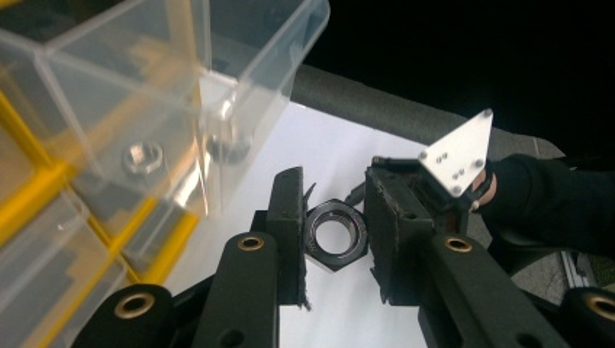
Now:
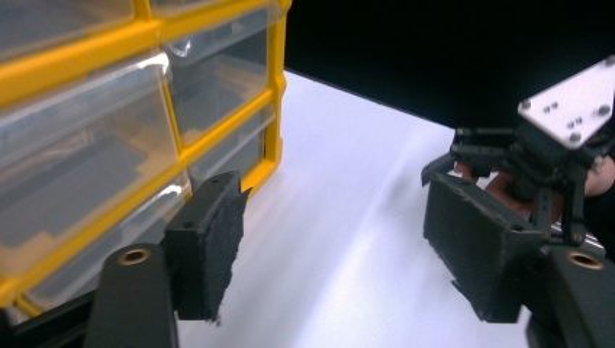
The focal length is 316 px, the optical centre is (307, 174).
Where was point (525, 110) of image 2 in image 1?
[423, 160]
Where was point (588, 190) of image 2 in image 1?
[474, 207]
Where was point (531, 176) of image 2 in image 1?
[431, 204]
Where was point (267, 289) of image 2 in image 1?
hidden
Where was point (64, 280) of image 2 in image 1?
out of view
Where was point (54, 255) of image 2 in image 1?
out of view
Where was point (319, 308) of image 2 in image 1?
hidden
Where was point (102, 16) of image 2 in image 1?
out of view
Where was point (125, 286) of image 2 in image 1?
on the gripper
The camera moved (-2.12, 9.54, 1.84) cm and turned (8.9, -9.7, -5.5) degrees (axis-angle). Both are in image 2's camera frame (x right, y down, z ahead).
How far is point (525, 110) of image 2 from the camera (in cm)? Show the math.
Match in image 1: (423, 160)
Lens distortion: small
Without the rotation = (423, 160) rotated by (-8.9, 9.7, 5.5) degrees = (488, 225)
Parallax in y = 225 - 110 = 115 px
Pixels from centre = 225 - 174 = 51 px
Depth = (focal length * move down - pixels from centre * move ahead) / parallax = (316 * 9.54 - 51 * 1.84) / 115 = (3014.64 - 93.84) / 115 = 2920.8 / 115 = 25.4 cm
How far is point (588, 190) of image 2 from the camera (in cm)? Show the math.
Match in image 1: (474, 207)
Lens distortion: small
Without the rotation = (474, 207) rotated by (-8.9, 9.7, 5.5) degrees = (551, 286)
Parallax in y = 286 - 190 = 96 px
Pixels from centre = 286 - 174 = 112 px
Depth = (focal length * move down - pixels from centre * move ahead) / parallax = (316 * 9.54 - 112 * 1.84) / 96 = (3014.64 - 206.08) / 96 = 2808.56 / 96 = 29.3 cm
